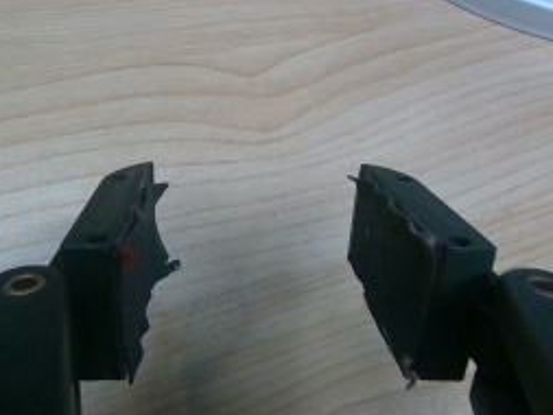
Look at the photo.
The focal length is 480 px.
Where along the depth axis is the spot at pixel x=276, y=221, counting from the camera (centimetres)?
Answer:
14.2 centimetres.
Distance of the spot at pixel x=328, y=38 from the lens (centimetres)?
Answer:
18.6 centimetres.
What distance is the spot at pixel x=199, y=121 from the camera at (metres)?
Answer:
0.155 metres.
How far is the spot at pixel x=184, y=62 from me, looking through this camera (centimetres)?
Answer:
16.7 centimetres.
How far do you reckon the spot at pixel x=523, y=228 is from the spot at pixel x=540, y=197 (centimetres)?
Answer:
1.5 centimetres.
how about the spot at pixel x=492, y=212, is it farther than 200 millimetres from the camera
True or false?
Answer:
False.
